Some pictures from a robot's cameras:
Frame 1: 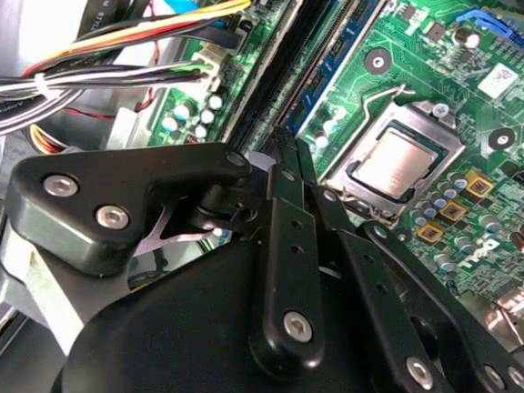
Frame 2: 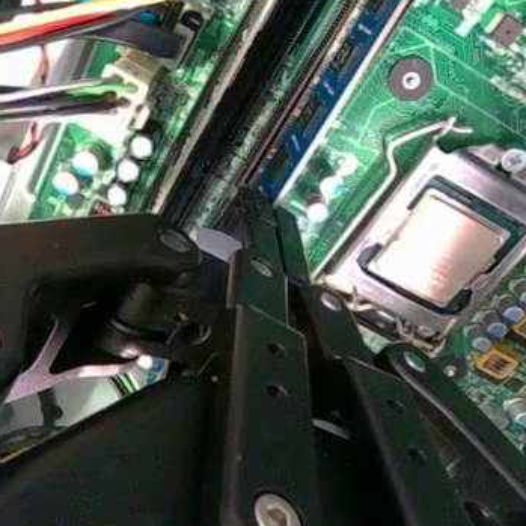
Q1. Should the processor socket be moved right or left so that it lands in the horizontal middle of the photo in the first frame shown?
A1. left

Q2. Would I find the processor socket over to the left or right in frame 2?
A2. right

